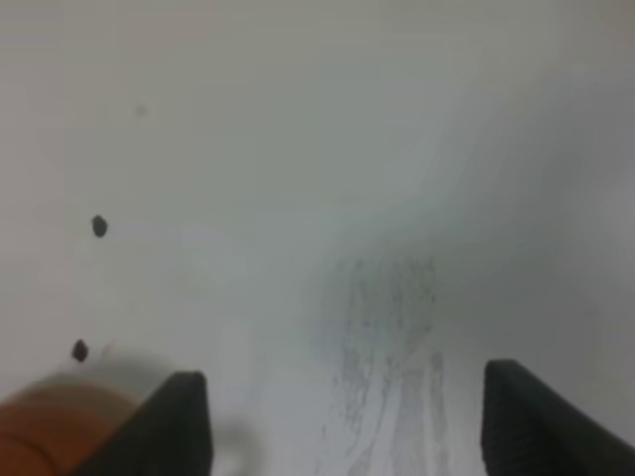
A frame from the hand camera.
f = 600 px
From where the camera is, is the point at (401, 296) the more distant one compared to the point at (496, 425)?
Yep.

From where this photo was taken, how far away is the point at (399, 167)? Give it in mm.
309 mm.

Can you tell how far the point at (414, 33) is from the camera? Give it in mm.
339 mm.

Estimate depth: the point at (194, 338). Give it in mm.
278 mm.

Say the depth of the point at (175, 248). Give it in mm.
295 mm.

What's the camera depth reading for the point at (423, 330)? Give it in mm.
278 mm.

